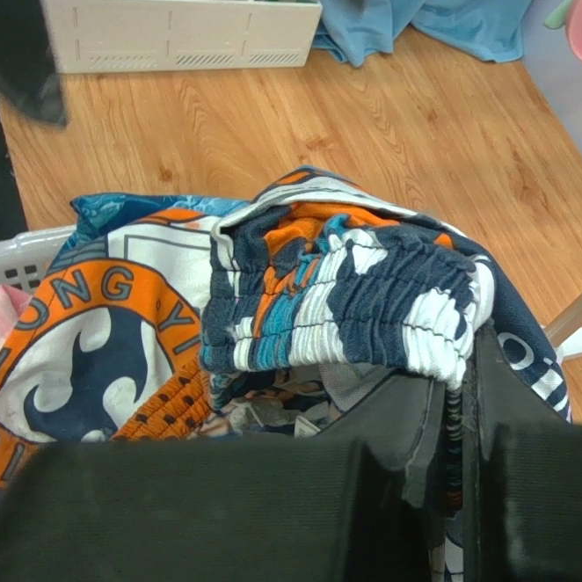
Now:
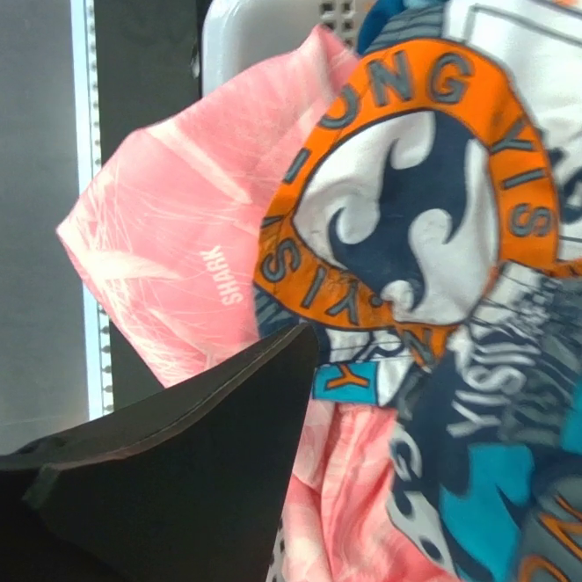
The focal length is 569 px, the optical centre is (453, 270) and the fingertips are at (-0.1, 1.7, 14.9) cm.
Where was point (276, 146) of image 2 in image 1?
out of view
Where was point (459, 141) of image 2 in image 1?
[133, 324]
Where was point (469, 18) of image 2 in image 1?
[125, 243]
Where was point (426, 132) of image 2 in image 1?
[105, 321]
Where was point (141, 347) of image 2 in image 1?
out of view
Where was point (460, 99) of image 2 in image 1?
[128, 296]
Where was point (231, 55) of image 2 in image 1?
out of view
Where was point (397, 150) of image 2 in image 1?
[82, 338]
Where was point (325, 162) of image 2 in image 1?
[24, 355]
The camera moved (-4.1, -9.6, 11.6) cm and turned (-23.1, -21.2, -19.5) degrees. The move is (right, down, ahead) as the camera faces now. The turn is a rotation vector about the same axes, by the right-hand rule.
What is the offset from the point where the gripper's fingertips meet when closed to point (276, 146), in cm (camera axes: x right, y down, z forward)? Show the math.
Same point in image 1: out of view, so can't triangulate
Estimated depth ≈ 23.4 cm
Right of the camera = (x - centre x) × depth / focal length = (276 - 453) × 23.4 / 569 = -7.3 cm
Down from the camera = (y - centre y) × depth / focal length = (146 - 270) × 23.4 / 569 = -5.1 cm
Offset = (right, down, depth) - fingertips = (-7.3, -5.1, 23.4) - (-0.1, 1.7, 14.9) = (-7.2, -6.8, 8.5) cm
Between the fingers? no
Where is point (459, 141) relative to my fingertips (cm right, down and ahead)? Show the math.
Same point in image 1: (133, 324)
Lens distortion: small
Corrected for the turn = (133, 324) rotated by (23.1, 21.2, 19.5) degrees = (396, 26)
Disparity in y = 26 - 141 = -115 px
Pixels from centre = 26 - 270 = -244 px
Depth = (focal length × move down - pixels from centre × move ahead) / disparity = (569 × (-9.6) - (-244) × 11.6) / (-115) = (-5462.4 - (-2830.4)) / (-115) = -2632 / (-115) = 22.9 cm
Right of the camera = (x - centre x) × depth / focal length = (459 - 453) × 22.9 / 569 = 0.2 cm
Down from the camera = (y - centre y) × depth / focal length = (141 - 270) × 22.9 / 569 = -5.2 cm
Offset = (right, down, depth) - fingertips = (0.2, -5.2, 22.9) - (-0.1, 1.7, 14.9) = (0.3, -6.9, 8.0) cm
Between the fingers? no
